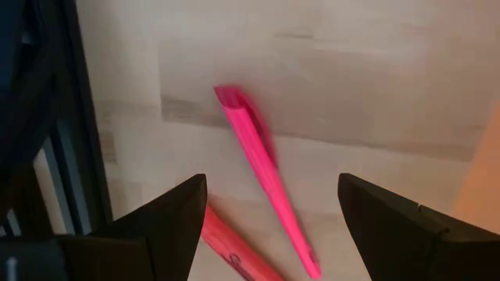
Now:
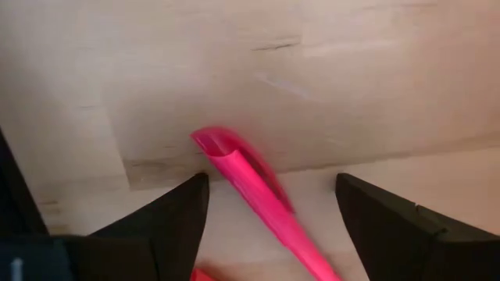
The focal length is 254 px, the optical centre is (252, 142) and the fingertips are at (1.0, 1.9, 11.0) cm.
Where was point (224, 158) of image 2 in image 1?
[234, 111]
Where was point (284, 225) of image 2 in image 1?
[268, 177]
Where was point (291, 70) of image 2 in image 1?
[302, 57]
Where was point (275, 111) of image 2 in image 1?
[281, 85]
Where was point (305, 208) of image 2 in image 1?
[287, 166]
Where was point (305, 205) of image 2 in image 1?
[287, 164]
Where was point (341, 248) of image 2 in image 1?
[308, 207]
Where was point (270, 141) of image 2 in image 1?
[272, 107]
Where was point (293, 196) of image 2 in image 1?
[279, 154]
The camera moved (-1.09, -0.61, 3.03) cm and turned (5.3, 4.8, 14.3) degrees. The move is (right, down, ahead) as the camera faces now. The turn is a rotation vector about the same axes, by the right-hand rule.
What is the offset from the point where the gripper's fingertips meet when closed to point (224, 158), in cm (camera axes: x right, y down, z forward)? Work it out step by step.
Match in image 1: (234, 111)
Lens distortion: small
Corrected for the turn = (234, 111) rotated by (-5.3, -4.8, -14.3) degrees = (209, 142)
Disparity in y = 142 - 158 = -16 px
Pixels from centre = 142 - 142 = 0 px
Depth = (focal length * move down - pixels from centre * move ahead) / disparity = (254 * (-0.61) - 0 * 3.03) / (-16) = (-154.94 - 0) / (-16) = -154.94 / (-16) = 9.7 cm
Right of the camera = (x - centre x) * depth / focal length = (224 - 252) * 9.7 / 254 = -1.1 cm
Down from the camera = (y - centre y) * depth / focal length = (158 - 142) * 9.7 / 254 = 0.6 cm
From the fingertips = (right, down, depth) - fingertips = (-1.1, 0.6, 9.7) - (1.0, 1.9, 11.0) = (-2.1, -1.3, -1.3) cm
Between the fingers? maybe
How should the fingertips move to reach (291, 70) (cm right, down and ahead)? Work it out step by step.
Match in image 1: (302, 57)
Lens distortion: small
Corrected for the turn = (302, 57) rotated by (-5.3, -4.8, -14.3) degrees = (261, 76)
Disparity in x = 261 - 291 = -30 px
Pixels from centre = 261 - 252 = 9 px
Depth = (focal length * move right - pixels from centre * move ahead) / disparity = (254 * (-1.09) - 9 * 3.03) / (-30) = (-276.86 - 27.27) / (-30) = -304.13 / (-30) = 10.1 cm
Right of the camera = (x - centre x) * depth / focal length = (291 - 252) * 10.1 / 254 = 1.6 cm
Down from the camera = (y - centre y) * depth / focal length = (70 - 142) * 10.1 / 254 = -2.9 cm
From the fingertips = (right, down, depth) - fingertips = (1.6, -2.9, 10.1) - (1.0, 1.9, 11.0) = (0.6, -4.8, -0.9) cm
Between the fingers? no
